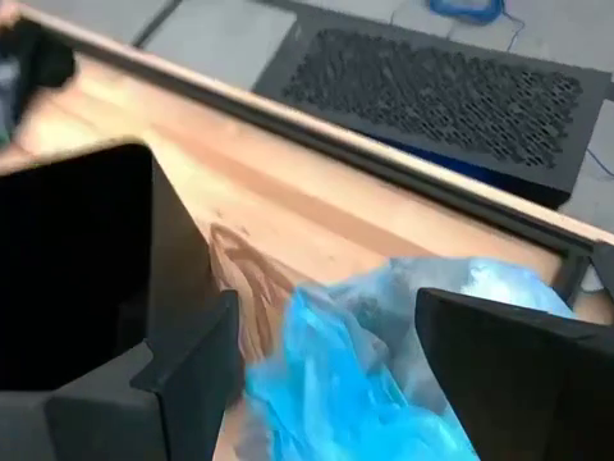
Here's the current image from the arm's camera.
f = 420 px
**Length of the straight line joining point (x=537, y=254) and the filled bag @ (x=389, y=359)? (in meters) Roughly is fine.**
0.20 meters

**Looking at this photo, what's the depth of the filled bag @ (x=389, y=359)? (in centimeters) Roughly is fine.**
33 centimeters

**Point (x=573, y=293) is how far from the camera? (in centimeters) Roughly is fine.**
38 centimeters

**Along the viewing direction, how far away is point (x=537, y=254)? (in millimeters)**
419 millimeters

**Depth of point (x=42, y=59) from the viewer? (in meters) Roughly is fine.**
0.66 meters

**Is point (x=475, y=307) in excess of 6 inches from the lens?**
No

